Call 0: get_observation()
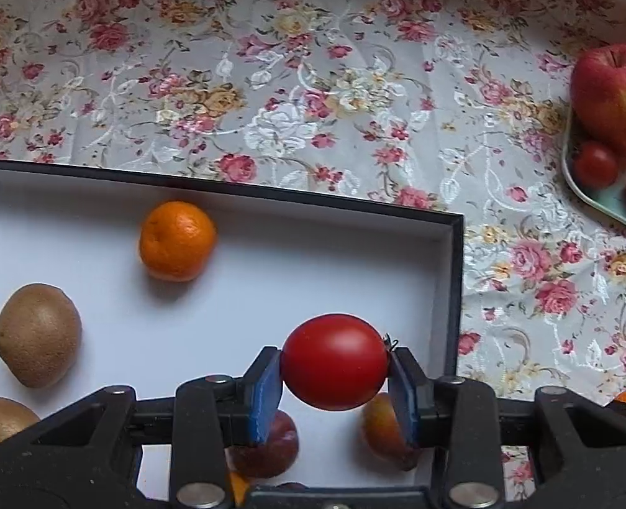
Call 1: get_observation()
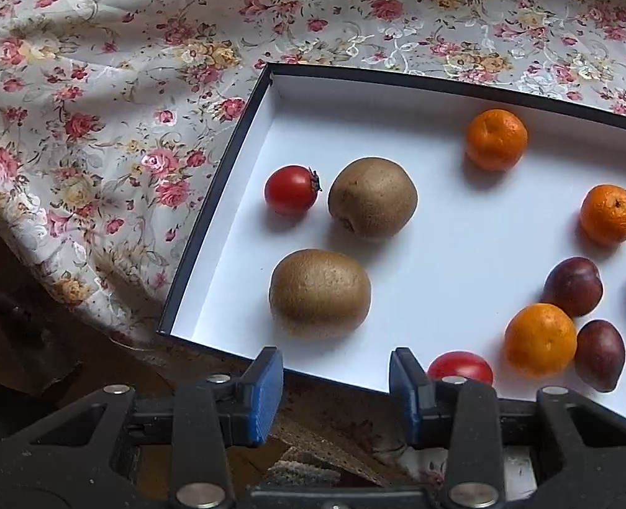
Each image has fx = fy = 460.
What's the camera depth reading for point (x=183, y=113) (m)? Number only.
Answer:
0.371
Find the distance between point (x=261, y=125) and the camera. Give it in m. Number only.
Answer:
0.335
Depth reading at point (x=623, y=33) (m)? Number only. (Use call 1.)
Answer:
0.347
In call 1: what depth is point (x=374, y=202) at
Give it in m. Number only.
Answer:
0.262
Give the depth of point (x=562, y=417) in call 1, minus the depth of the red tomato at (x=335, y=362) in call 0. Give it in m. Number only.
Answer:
-0.058
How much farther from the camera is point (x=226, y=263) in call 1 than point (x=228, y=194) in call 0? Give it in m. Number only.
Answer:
0.076
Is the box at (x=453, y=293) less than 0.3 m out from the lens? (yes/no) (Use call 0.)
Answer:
Yes
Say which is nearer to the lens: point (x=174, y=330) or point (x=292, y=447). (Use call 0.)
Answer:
point (x=292, y=447)
